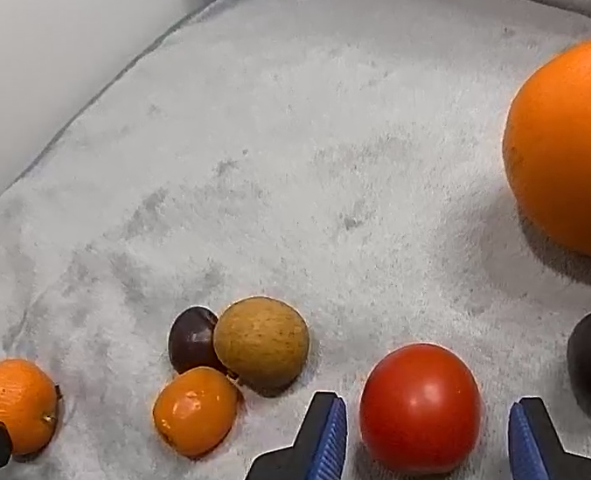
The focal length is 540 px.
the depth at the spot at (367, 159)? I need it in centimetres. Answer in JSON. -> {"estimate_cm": 21.0}
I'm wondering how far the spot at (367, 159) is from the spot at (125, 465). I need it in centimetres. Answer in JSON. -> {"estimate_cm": 14.6}
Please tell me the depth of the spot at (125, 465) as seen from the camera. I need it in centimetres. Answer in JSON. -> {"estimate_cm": 16.7}
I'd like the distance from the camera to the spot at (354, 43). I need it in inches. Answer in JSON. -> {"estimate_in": 10.7}
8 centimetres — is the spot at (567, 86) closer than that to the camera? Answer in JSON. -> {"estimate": false}
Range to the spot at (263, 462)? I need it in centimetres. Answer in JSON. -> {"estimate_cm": 9.5}
